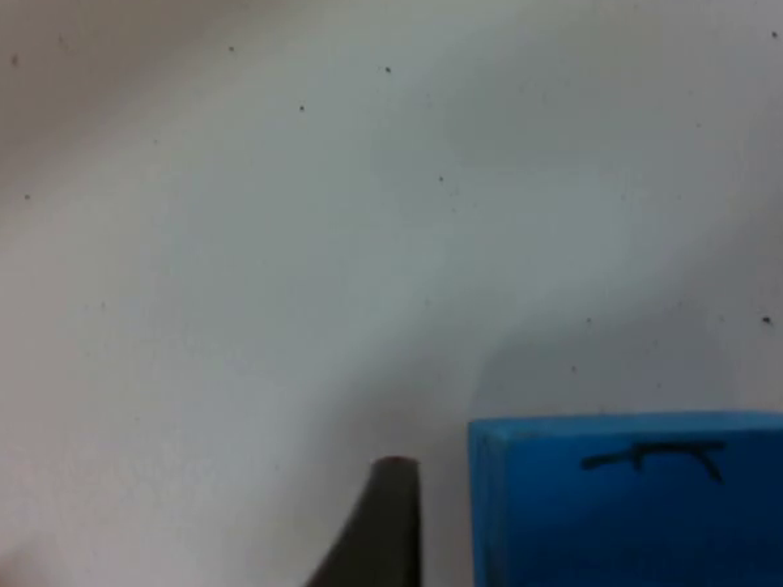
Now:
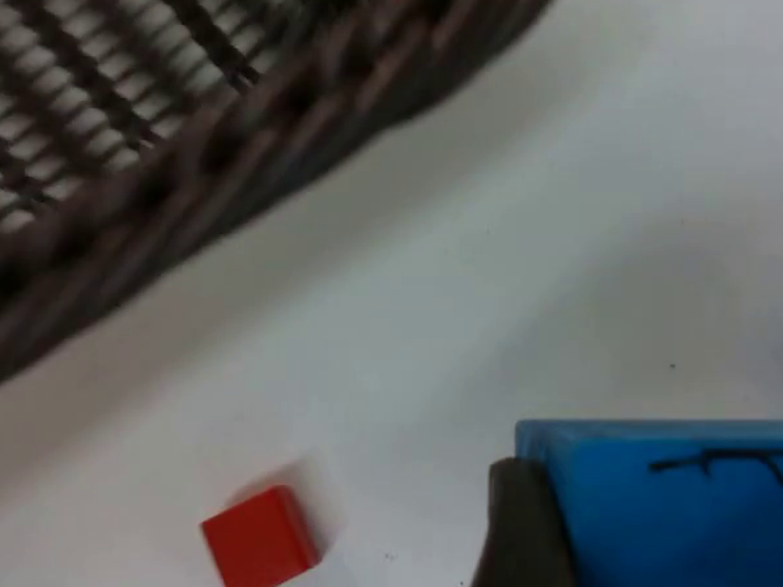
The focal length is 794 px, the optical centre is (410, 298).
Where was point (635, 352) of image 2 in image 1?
[684, 281]
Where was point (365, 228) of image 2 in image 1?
[108, 45]
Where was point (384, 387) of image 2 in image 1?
[166, 388]
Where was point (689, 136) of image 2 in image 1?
out of view
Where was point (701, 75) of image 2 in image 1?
out of view
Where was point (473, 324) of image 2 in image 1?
[351, 243]
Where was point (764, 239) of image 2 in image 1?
out of view
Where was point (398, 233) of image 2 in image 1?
[180, 54]
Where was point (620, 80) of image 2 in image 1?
out of view
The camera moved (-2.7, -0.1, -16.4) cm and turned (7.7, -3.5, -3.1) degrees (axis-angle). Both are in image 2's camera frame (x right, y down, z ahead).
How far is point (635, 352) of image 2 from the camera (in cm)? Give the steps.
Match in image 1: (684, 281)
Lens distortion: small
With the camera's turn undone = (684, 281) rotated by (-7.7, 3.5, 3.1) degrees = (739, 406)
Shift in x = 739 − 635 = 104 px
Pixels from centre = 739 − 410 = 329 px
Depth = (focal length × move right − pixels from centre × move ahead) ÷ shift = (794 × (-2.7) − 329 × (-16.4)) ÷ 104 = (-2143.8 − (-5395.6)) ÷ 104 = 3251.8 ÷ 104 = 31.3 cm
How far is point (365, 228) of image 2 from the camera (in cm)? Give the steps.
Match in image 1: (108, 45)
Lens distortion: small
With the camera's turn undone = (108, 45) rotated by (-7.7, 3.5, 3.1) degrees = (182, 149)
Shift in x = 182 − 365 = -183 px
Pixels from centre = 182 − 410 = -228 px
Depth = (focal length × move right − pixels from centre × move ahead) ÷ shift = (794 × (-2.7) − (-228) × (-16.4)) ÷ (-183) = (-2143.8 − 3739.2) ÷ (-183) = -5883 ÷ (-183) = 32.1 cm
